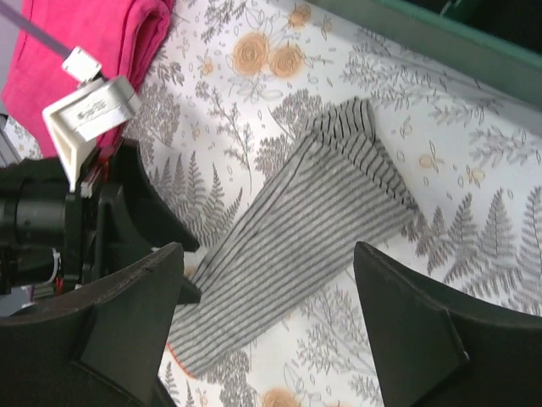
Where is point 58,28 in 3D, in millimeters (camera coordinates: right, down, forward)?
(-282, -236, 435)

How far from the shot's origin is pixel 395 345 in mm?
100

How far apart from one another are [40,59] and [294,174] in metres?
0.418

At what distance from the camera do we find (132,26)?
329 millimetres

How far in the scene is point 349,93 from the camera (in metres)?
0.264

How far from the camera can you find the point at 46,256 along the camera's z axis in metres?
0.437

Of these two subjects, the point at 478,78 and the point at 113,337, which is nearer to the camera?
the point at 113,337

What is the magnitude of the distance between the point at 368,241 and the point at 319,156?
0.077 m

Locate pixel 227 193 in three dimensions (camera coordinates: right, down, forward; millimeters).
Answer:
(-42, -13, 323)

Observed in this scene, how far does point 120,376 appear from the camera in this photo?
88 millimetres

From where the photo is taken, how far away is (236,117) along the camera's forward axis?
1.042ft

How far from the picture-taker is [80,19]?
0.407m

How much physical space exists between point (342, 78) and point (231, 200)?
146mm

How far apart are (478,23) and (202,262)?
28.9cm

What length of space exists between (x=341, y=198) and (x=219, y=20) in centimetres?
21.8

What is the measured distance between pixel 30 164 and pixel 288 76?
215mm

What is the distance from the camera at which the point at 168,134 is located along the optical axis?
36.3 cm

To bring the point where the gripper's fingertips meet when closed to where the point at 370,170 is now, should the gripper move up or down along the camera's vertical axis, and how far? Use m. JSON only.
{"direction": "up", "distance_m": 0.047}

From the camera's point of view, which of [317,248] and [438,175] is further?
[317,248]

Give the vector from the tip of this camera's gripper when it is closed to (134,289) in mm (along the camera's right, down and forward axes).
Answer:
(-38, 5, -53)

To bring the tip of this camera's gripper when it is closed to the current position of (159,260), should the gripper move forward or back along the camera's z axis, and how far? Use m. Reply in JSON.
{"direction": "back", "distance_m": 0.031}

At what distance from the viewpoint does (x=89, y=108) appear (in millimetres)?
205

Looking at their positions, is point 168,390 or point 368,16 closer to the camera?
point 368,16

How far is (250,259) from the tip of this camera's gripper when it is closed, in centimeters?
15.5

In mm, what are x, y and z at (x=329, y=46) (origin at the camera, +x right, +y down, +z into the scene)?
(48, -132, 271)

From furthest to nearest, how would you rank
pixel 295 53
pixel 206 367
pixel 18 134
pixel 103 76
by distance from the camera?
pixel 18 134
pixel 206 367
pixel 295 53
pixel 103 76

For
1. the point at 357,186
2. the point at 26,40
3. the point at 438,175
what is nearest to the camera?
the point at 438,175
